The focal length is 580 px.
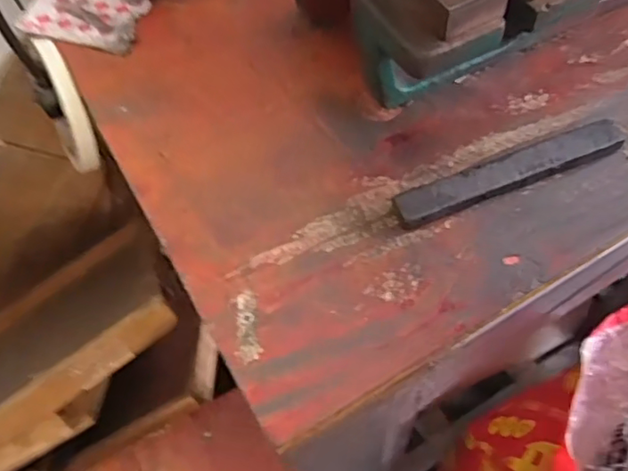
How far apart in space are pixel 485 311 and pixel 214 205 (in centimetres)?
17.4

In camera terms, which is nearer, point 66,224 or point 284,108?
point 284,108

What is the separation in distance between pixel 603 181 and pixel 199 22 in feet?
1.02

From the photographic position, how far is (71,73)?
0.44 m

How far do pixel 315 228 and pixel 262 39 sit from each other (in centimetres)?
16.6

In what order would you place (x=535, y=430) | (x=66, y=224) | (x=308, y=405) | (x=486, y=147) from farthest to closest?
(x=66, y=224)
(x=535, y=430)
(x=486, y=147)
(x=308, y=405)

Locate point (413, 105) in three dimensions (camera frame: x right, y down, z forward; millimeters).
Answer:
(68, -88, 392)

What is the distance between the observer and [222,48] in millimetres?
432

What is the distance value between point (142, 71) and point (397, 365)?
0.905 feet

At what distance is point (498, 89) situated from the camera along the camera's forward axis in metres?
0.40

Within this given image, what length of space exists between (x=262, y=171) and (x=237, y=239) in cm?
5.3

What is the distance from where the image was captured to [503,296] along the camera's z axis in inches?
12.44

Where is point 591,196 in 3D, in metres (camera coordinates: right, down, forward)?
(0.170, -0.024, 0.347)

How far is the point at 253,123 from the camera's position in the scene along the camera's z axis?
15.57 inches

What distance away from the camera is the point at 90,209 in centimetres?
81.3

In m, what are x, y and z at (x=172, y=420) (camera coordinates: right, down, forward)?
(-0.126, 0.166, 0.524)

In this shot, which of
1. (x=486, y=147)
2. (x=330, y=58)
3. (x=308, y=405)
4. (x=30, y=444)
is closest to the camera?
(x=308, y=405)

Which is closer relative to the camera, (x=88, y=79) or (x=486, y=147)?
(x=486, y=147)

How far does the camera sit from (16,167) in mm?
705

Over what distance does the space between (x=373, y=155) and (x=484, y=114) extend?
8.2 cm

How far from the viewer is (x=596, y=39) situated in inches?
16.39

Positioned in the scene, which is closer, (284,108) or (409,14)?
(409,14)

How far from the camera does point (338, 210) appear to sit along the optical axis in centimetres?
35.5
